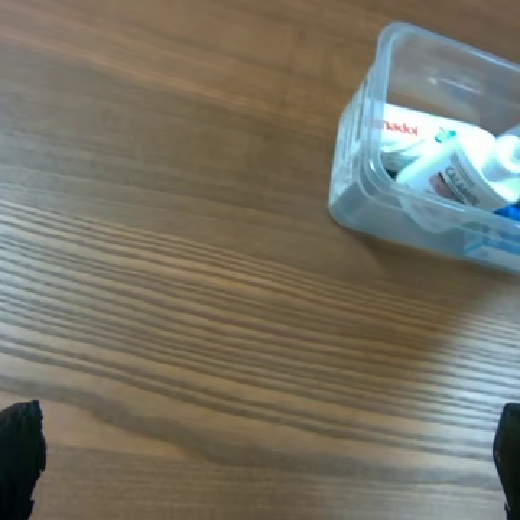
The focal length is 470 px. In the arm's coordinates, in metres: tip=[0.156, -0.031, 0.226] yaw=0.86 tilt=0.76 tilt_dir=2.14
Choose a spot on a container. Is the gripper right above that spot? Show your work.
Container: pixel (434, 77)
Where the gripper would land: (178, 398)
Gap right in the picture ≈ 0.176 m
Gap up in the picture ≈ 0.240 m
Picture right, in the arm's axes = (cos(yaw), sin(yaw)) = (cos(0.86), sin(0.86)) = (0.652, 0.758)
Picture up, in the arm's axes = (-sin(yaw), cos(yaw)) = (-0.758, 0.652)
Move = gap right · picture right + gap up · picture up = 0.176 · (0.652, 0.758) + 0.240 · (-0.758, 0.652) = (-0.067, 0.290) m
Target = tip + move = (0.156, -0.031) + (-0.067, 0.290) = (0.089, 0.259) m
Distance to move = √((-0.067)² + 0.290²) = 0.298 m
Lined up (within 0.02 m)? 0.298 ≥ 0.02, so no
